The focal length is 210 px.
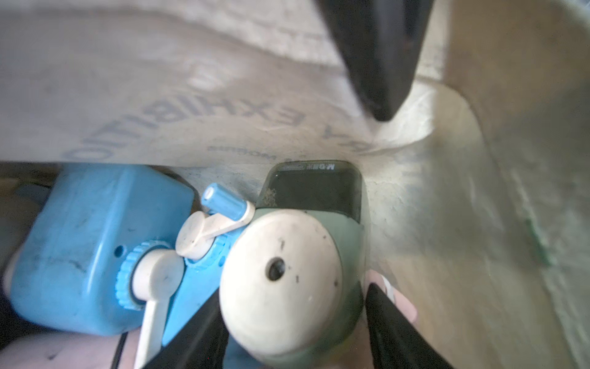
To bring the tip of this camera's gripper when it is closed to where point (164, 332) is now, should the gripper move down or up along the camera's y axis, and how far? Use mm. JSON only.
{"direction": "down", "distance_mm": 22}

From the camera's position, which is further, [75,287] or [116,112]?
[75,287]

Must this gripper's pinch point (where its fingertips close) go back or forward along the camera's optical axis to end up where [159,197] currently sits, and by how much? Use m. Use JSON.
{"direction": "forward", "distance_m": 0.021}

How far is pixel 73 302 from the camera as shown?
89mm

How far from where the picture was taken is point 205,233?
0.11m

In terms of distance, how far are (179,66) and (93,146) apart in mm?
47

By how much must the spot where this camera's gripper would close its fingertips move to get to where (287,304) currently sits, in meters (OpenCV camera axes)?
(-0.003, -0.014, -0.031)

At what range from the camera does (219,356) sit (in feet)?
0.27

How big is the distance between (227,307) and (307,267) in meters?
0.03

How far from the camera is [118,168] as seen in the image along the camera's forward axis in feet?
0.34

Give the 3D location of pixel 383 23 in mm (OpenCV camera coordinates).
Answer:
(20, -33, 47)

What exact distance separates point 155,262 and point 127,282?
0.043ft

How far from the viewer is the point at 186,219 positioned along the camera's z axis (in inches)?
5.17

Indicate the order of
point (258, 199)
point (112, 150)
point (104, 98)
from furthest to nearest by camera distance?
point (258, 199)
point (112, 150)
point (104, 98)

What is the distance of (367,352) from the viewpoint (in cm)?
9.2

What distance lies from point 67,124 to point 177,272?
0.08m

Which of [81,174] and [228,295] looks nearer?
[228,295]

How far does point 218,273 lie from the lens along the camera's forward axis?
4.32 inches

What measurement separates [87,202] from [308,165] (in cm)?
11.0

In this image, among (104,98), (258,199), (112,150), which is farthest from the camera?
(258,199)

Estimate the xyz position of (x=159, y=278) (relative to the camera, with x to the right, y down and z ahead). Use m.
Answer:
(-0.068, 0.045, 0.102)

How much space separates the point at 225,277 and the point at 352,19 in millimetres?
78

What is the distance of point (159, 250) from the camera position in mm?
109

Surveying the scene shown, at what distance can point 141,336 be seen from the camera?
9.7cm

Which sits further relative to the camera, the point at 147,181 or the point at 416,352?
the point at 147,181

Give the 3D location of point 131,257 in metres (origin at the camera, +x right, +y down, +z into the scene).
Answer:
(-0.081, 0.035, 0.101)

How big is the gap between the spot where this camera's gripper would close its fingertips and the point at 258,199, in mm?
46
